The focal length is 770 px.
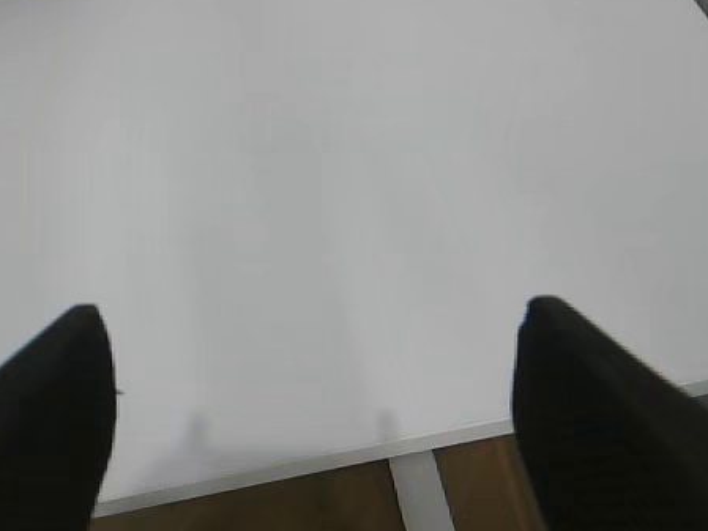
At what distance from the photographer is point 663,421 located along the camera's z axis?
3.38 inches

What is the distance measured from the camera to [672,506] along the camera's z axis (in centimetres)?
7.6

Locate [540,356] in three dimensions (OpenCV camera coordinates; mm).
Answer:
(26, 13, 110)

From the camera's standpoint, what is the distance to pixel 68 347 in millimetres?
103

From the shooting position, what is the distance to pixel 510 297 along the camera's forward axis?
0.320m

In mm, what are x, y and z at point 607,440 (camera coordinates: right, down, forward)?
(29, 20, 91)

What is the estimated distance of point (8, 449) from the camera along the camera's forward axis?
8.5 cm

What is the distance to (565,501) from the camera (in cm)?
10.6

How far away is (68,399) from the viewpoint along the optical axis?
10.1 centimetres

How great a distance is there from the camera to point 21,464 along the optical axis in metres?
0.089

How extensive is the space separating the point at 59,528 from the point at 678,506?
2.88 inches

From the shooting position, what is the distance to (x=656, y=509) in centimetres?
8.0

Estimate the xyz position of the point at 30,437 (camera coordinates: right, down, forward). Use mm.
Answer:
(-37, 20, 91)
